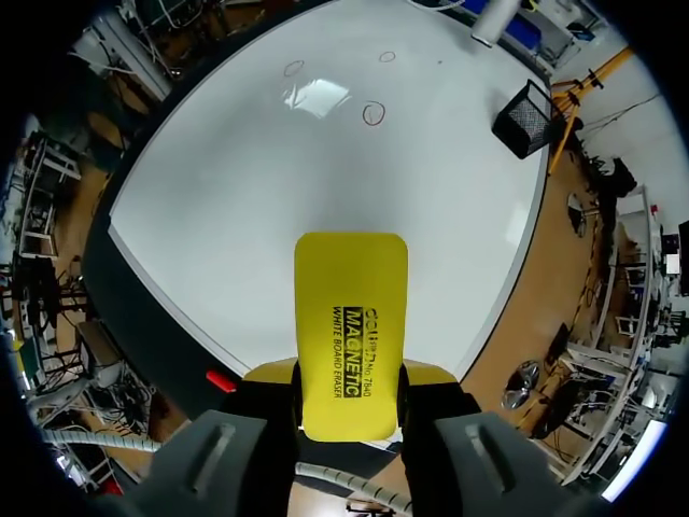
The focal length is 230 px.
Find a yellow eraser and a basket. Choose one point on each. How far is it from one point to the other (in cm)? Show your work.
Yellow eraser: at (350, 275), depth ≈ 9.2 cm
Basket: at (522, 129), depth ≈ 24.5 cm
Gap across the image ≈ 36.7 cm
Depth gap = 24.5 - 9.2 = 15.3 cm
Distance = √(gap across the image² + depth gap²) = √(36.7² + 15.3²) = 39.8 cm
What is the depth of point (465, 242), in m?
0.24
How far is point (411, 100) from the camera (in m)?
0.25
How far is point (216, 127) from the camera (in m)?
0.23
